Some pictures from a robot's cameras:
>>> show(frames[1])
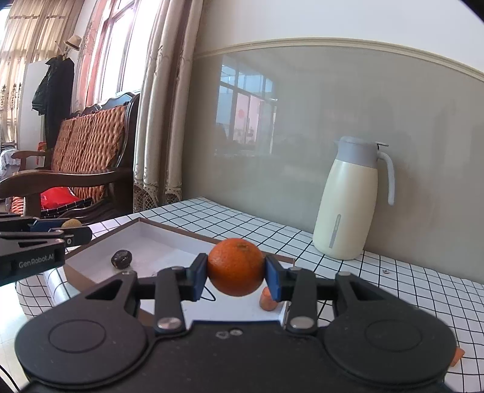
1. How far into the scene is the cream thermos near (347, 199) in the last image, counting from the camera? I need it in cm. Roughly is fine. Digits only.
44
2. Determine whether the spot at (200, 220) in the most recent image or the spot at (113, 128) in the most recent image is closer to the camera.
spot at (200, 220) in the most recent image
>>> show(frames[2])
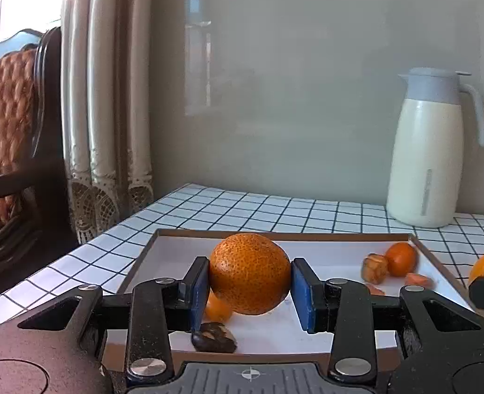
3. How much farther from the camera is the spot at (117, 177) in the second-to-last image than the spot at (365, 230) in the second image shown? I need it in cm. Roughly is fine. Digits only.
26
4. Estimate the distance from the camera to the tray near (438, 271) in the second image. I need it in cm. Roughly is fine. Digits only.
34
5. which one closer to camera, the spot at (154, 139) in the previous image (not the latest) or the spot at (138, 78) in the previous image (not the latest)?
spot at (154, 139) in the previous image (not the latest)
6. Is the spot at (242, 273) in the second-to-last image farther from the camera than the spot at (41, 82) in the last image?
No
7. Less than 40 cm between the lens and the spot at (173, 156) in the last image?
No
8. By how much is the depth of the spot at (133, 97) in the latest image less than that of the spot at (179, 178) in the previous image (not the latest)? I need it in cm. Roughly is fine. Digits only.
11
